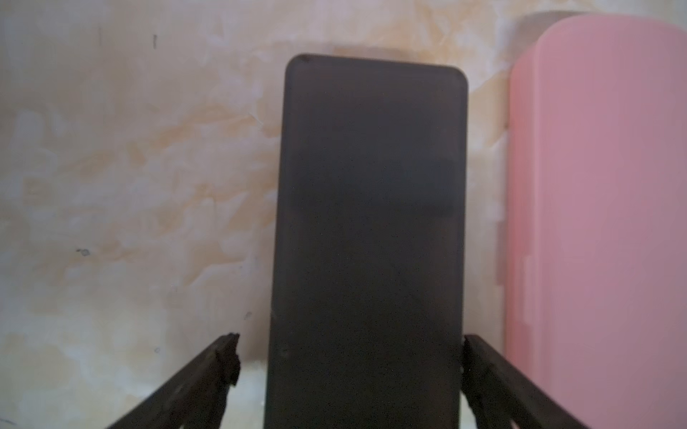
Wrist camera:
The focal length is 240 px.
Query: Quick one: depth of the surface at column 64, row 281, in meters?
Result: 0.106m
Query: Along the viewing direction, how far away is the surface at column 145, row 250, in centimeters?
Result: 10.7cm
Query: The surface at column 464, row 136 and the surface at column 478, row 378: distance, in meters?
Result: 0.080m
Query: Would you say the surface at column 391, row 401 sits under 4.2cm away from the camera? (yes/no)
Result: no
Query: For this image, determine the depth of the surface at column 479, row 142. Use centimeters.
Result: 11.2cm
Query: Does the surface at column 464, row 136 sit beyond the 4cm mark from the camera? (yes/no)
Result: yes
